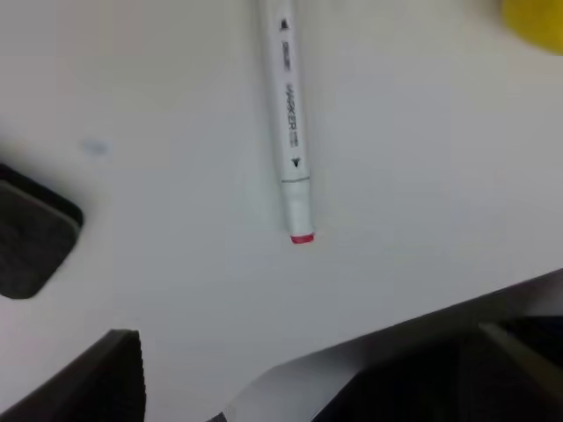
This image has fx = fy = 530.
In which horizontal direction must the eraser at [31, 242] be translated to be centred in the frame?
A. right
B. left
A
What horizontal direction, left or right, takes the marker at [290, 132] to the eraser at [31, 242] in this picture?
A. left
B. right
A
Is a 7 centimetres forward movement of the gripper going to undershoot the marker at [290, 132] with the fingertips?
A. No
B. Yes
B
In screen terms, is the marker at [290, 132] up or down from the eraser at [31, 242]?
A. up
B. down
A
